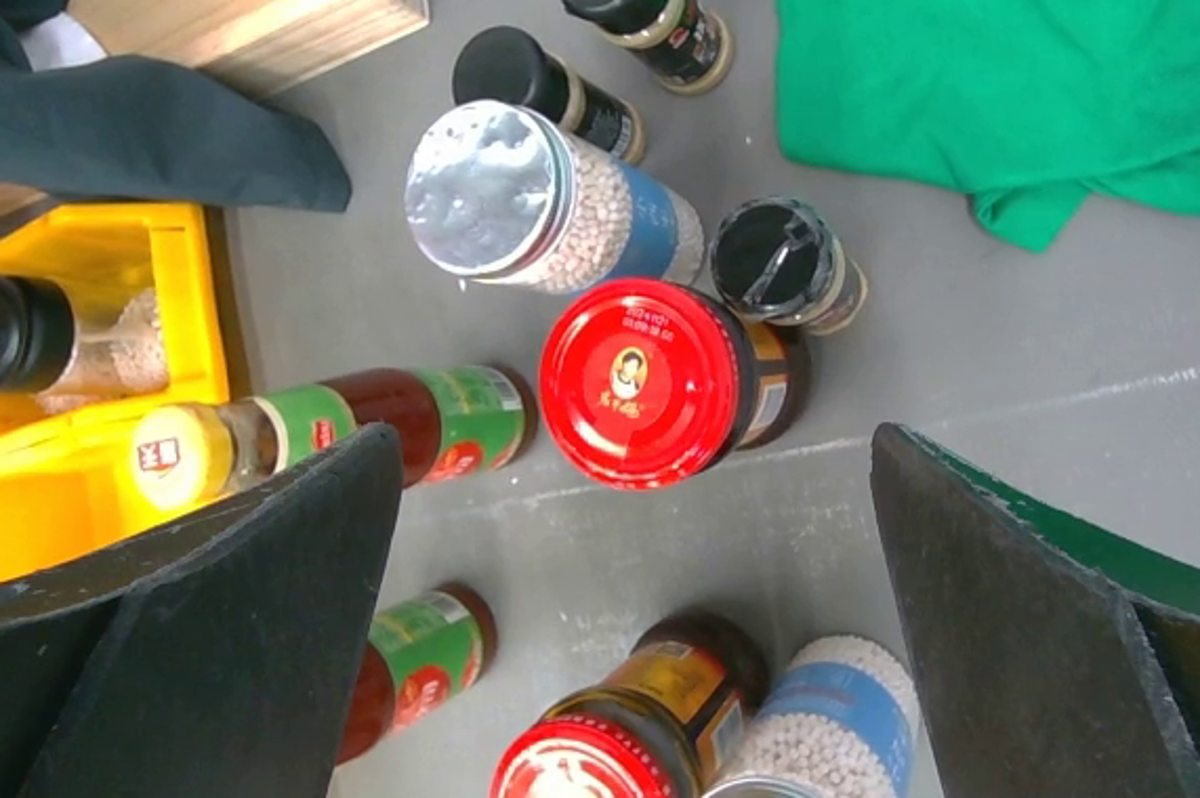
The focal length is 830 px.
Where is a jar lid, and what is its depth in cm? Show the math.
Pixel: (639, 372)
Endpoints: (639, 280), (639, 488)
Size in the image = 488 - 280 = 208 px
Actual size ≈ 6.4 cm
Distance = focal length * actual size / size in the image = 830 * 6.4 / 208 = 25.5 cm
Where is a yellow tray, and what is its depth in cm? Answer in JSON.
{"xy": [59, 498], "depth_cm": 52.0}
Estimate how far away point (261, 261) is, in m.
0.493
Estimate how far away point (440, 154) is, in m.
0.267
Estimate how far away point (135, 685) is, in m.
0.075
